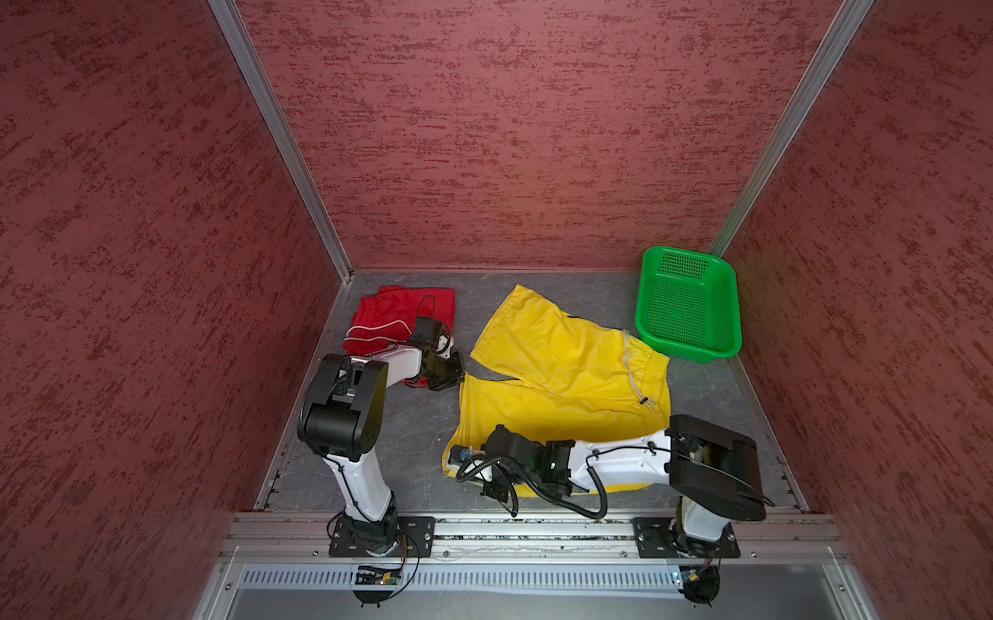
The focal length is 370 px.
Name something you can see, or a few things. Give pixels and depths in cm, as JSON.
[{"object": "green plastic basket", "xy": [688, 308], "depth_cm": 113.7}, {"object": "aluminium mounting rail", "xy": [250, 536], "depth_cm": 77.5}, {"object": "slotted cable duct", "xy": [424, 578], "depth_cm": 71.3}]
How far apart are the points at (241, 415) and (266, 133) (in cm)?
64.5
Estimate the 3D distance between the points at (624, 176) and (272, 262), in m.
0.91
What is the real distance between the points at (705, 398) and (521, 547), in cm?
58.1
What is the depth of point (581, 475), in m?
0.57
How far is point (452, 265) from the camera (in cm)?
126.7
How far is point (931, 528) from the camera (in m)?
0.60
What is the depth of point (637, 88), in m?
0.83
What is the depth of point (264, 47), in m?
0.79
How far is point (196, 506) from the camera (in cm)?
67.5
